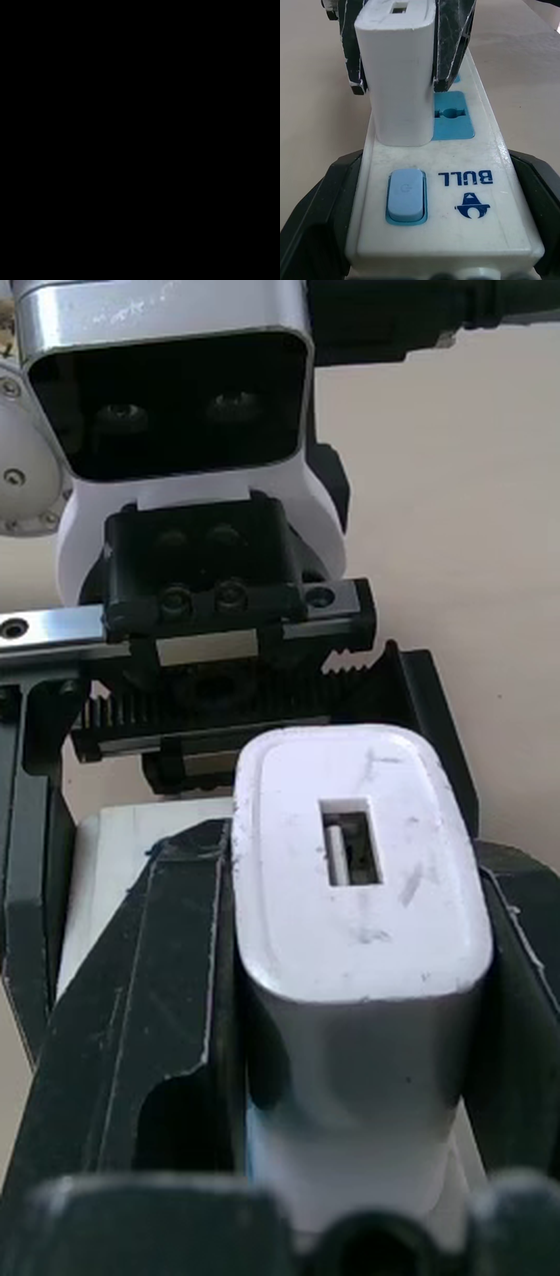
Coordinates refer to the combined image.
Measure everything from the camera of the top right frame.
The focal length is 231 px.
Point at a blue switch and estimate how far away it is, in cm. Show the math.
Location: (406, 195)
Edges: (405, 221), (406, 168)
Apparent size = √((406 − 405)² + (221 − 168)²) = 53 px
True size ≈ 1.8 cm
Depth = focal length × true size / apparent size = 231 × 1.8 / 53 = 7.8 cm
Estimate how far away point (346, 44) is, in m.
0.077
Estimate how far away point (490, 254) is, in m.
0.063
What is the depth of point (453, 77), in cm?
7.3
